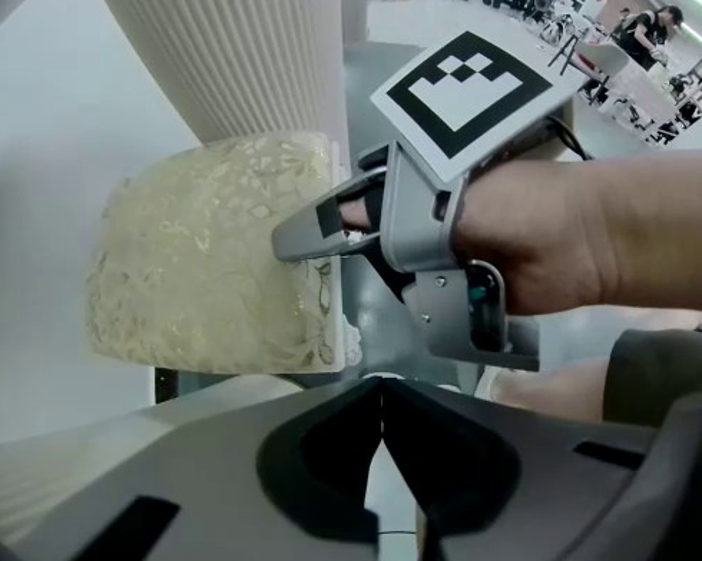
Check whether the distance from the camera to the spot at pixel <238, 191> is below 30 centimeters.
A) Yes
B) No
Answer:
A
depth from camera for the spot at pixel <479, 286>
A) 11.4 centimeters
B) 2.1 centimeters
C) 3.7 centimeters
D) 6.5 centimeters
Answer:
A
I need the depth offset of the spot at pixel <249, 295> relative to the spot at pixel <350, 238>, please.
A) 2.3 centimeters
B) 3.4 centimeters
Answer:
B
